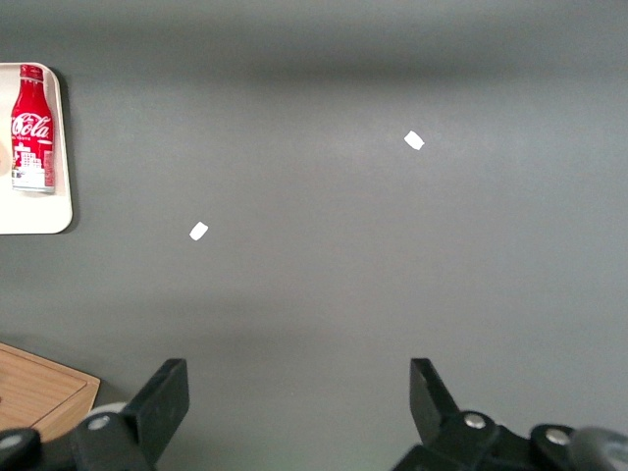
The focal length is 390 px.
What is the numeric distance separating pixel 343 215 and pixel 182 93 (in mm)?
292

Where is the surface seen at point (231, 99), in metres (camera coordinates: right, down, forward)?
(-0.128, -0.192, 0.562)

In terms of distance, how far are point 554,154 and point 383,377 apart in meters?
0.430

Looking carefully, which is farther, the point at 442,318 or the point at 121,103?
the point at 442,318

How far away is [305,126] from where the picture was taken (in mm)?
568

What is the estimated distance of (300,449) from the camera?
0.645 metres

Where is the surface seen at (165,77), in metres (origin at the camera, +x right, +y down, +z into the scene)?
(-0.220, -0.221, 0.556)

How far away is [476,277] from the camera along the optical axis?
60.4 cm

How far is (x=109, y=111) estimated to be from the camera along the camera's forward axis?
1.848ft

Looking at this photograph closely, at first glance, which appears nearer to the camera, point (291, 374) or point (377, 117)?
point (377, 117)

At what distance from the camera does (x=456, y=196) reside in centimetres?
58.4

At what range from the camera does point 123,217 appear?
0.583 meters

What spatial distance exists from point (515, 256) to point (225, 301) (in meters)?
0.452

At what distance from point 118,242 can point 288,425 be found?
395mm

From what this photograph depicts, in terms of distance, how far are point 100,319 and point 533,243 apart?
67.5cm

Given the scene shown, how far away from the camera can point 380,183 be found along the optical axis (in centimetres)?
58.0

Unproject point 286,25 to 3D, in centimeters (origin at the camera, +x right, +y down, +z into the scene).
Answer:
(-4.8, -29.2, 54.9)

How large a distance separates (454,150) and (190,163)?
0.389 meters

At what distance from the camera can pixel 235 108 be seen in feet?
1.850

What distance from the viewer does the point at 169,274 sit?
59.5cm
